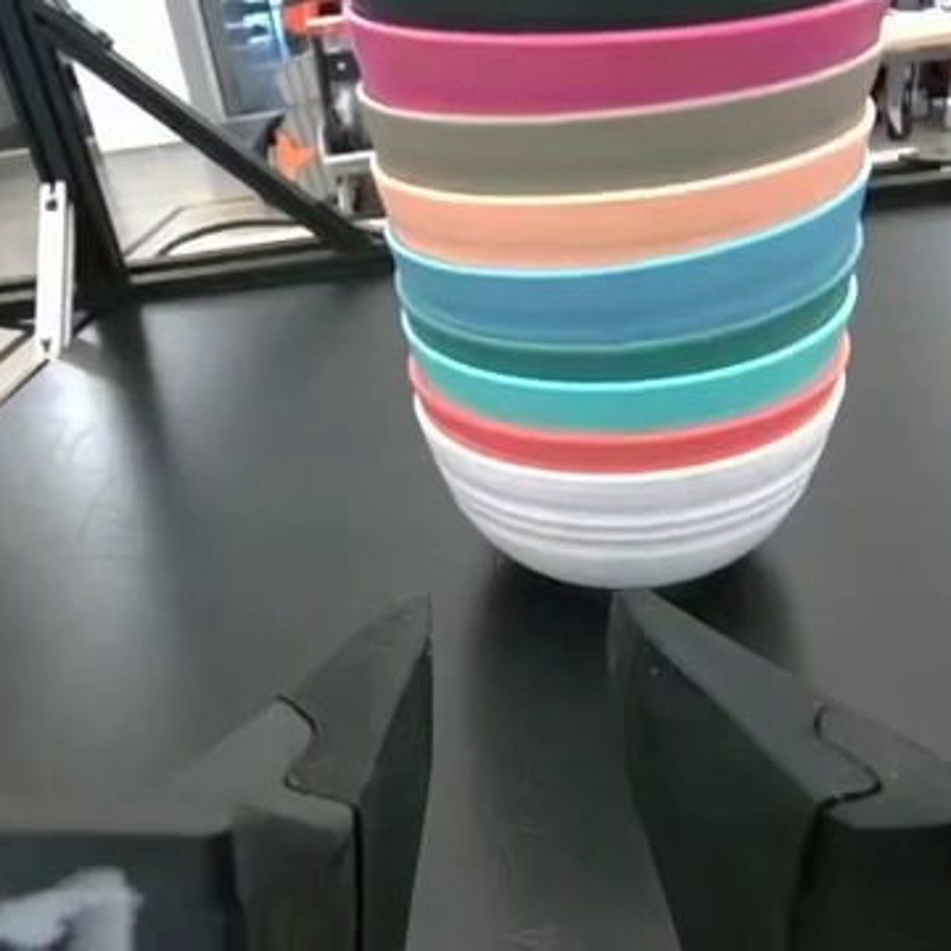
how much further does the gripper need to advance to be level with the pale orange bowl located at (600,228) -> 0.133 metres
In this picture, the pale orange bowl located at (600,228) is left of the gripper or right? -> right
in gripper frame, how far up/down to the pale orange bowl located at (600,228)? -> up by 0.040 metres
